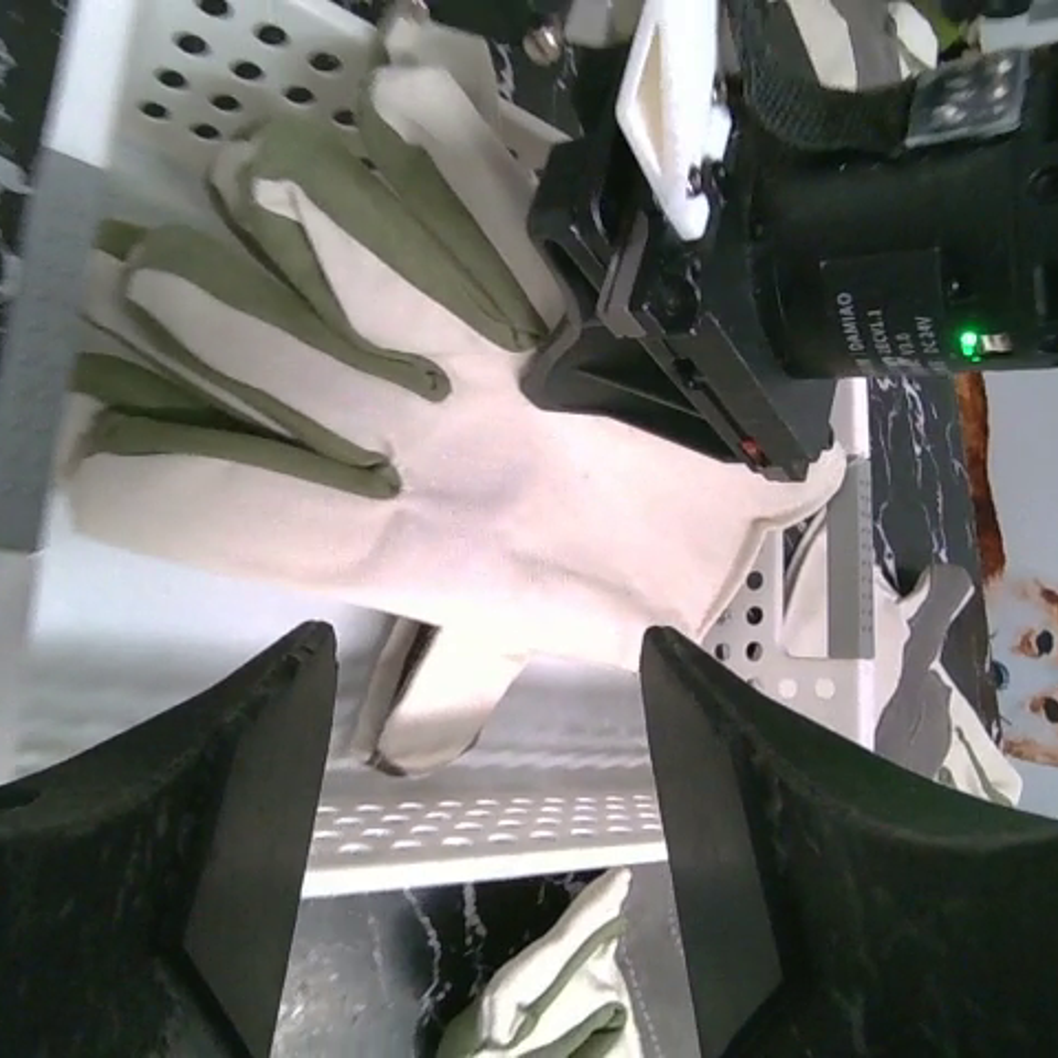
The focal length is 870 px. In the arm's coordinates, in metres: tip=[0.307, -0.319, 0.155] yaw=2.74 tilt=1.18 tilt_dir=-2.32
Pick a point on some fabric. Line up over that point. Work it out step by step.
Fabric: pixel (560, 1001)
Where the gripper would land: (206, 663)
Gap right in the picture ≈ 0.133 m
Gap up in the picture ≈ -0.116 m
Picture right, in the arm's axes = (cos(yaw), sin(yaw)) = (cos(2.74), sin(2.74)) = (-0.920, 0.391)
Picture up, in the arm's axes = (-sin(yaw), cos(yaw)) = (-0.391, -0.920)
Move = gap right · picture right + gap up · picture up = 0.133 · (-0.920, 0.391) + (-0.116) · (-0.391, -0.920) = (-0.077, 0.159) m
Goal = tip + move = (0.307, -0.319) + (-0.077, 0.159) = (0.230, -0.160) m
Length of the move = √((-0.077)² + 0.159²) = 0.177 m
Lined up to begin with (within 0.02 m)? 0.177 ≥ 0.02, so no
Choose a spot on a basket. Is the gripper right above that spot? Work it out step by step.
Basket: pixel (135, 633)
Where the gripper would land: (206, 663)
Gap right in the picture ≈ -0.020 m
Gap up in the picture ≈ 0.007 m
Picture right, in the arm's axes = (cos(yaw), sin(yaw)) = (cos(2.74), sin(2.74)) = (-0.920, 0.391)
Picture up, in the arm's axes = (-sin(yaw), cos(yaw)) = (-0.391, -0.920)
Move = gap right · picture right + gap up · picture up = -0.020 · (-0.920, 0.391) + 0.007 · (-0.391, -0.920) = (0.016, -0.014) m
Goal = tip + move = (0.307, -0.319) + (0.016, -0.014) = (0.323, -0.333) m
Length of the move = √(0.016² + (-0.014)²) = 0.021 m
Lined up (within 0.02 m)? 0.021 ≥ 0.02, so no
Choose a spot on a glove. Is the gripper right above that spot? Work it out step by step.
Glove: pixel (300, 408)
Where the gripper would land: (206, 663)
Gap right in the picture ≈ 0.006 m
Gap up in the picture ≈ 0.067 m
Picture right, in the arm's axes = (cos(yaw), sin(yaw)) = (cos(2.74), sin(2.74)) = (-0.920, 0.391)
Picture up, in the arm's axes = (-sin(yaw), cos(yaw)) = (-0.391, -0.920)
Move = gap right · picture right + gap up · picture up = 0.006 · (-0.920, 0.391) + 0.067 · (-0.391, -0.920) = (-0.032, -0.059) m
Goal = tip + move = (0.307, -0.319) + (-0.032, -0.059) = (0.275, -0.378) m
Length of the move = √((-0.032)² + (-0.059)²) = 0.067 m
Lined up (within 0.02 m)? 0.067 ≥ 0.02, so no
